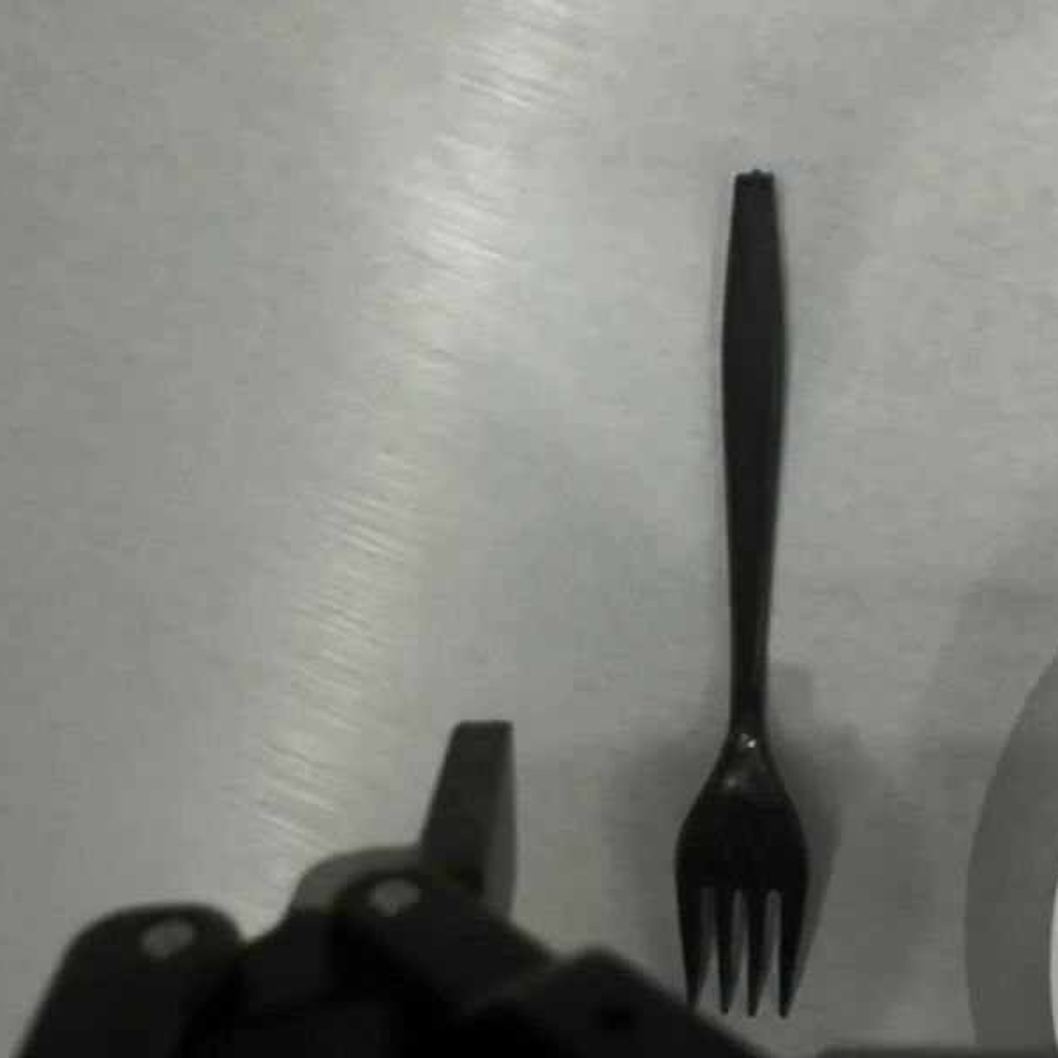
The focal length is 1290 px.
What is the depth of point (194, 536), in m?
0.28
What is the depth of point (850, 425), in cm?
25.4
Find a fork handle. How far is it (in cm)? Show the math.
Location: (753, 348)
Opposite edges: (753, 171), (753, 736)
Span in the image = 736 - 171 = 565 px
Real span ≈ 11.1 cm
Distance = focal length * real span / span in the image = 1290 * 11.1 / 565 = 25.3 cm
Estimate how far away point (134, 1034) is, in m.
0.10
